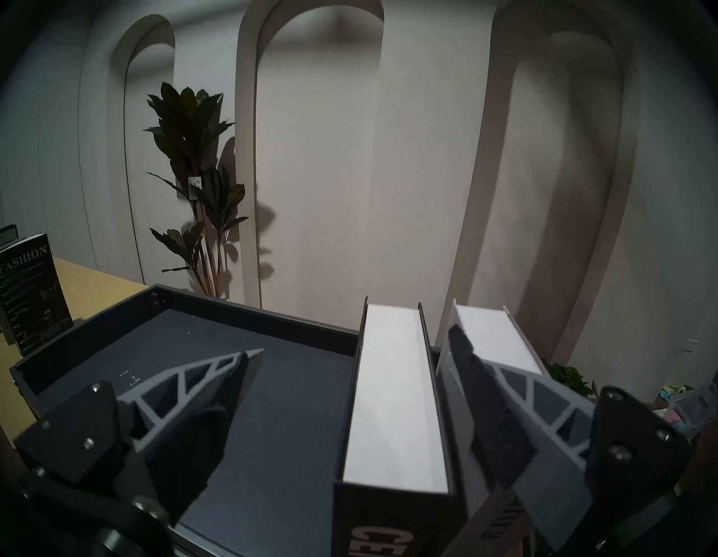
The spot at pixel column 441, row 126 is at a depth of 1195 millimeters.
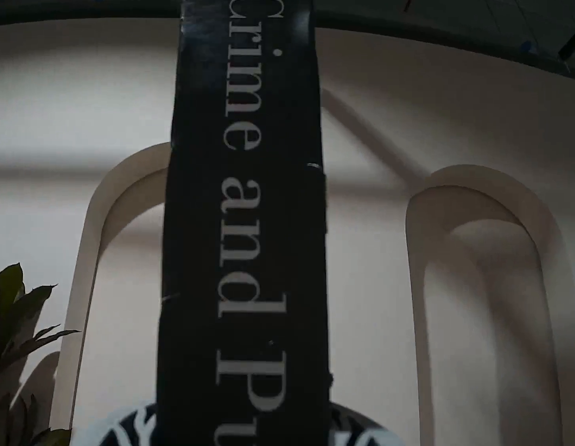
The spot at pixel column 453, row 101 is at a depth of 2003 millimeters.
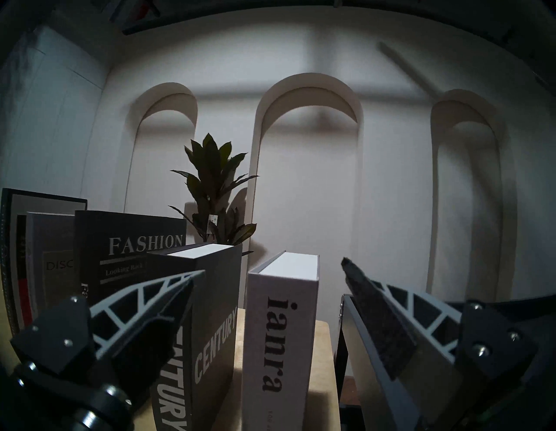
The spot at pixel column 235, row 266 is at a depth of 288 millimeters.
